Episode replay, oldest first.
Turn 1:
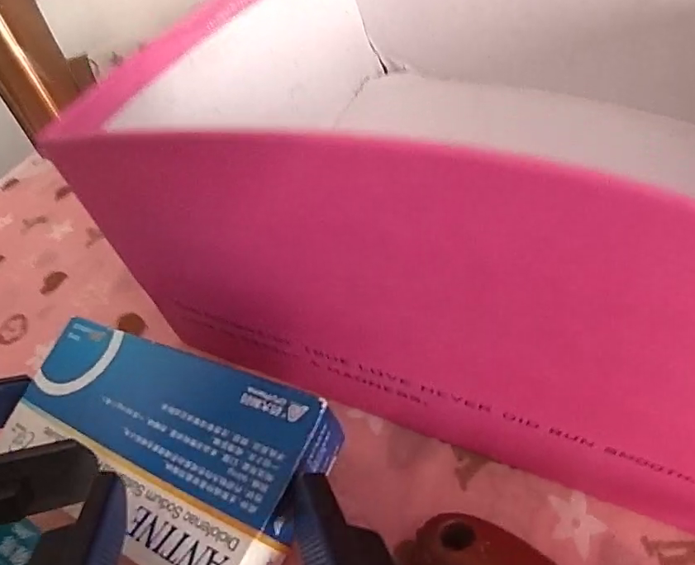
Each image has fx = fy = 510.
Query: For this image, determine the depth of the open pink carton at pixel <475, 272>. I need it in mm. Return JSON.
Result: {"value_mm": 94}
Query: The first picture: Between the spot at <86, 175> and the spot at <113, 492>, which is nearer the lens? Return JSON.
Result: {"value": "spot at <113, 492>"}
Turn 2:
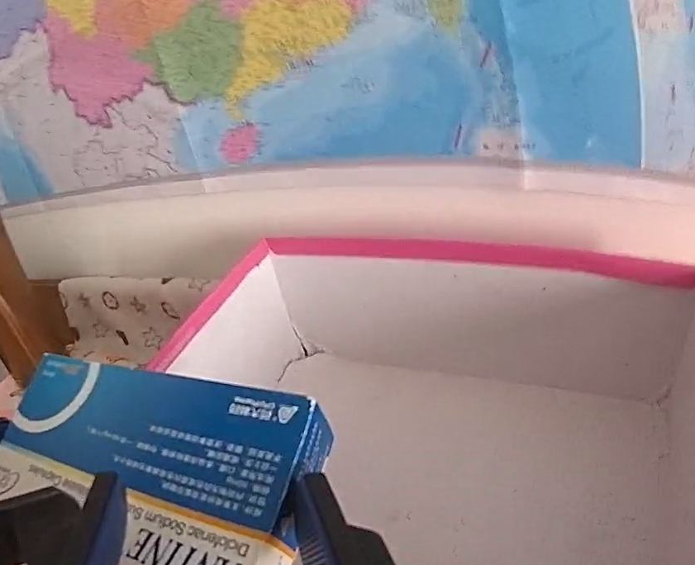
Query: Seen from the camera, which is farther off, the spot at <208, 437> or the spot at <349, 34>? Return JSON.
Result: {"value": "spot at <349, 34>"}
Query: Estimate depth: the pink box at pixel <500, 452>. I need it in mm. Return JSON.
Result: {"value_mm": 290}
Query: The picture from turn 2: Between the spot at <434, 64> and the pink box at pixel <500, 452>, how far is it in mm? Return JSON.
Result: {"value_mm": 230}
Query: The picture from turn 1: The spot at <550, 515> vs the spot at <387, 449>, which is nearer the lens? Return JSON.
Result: {"value": "spot at <550, 515>"}
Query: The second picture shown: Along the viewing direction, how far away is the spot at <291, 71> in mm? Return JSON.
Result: {"value_mm": 316}
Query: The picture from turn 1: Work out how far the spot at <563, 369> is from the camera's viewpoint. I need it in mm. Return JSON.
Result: {"value_mm": 101}
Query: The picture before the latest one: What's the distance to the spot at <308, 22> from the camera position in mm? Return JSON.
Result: {"value_mm": 252}
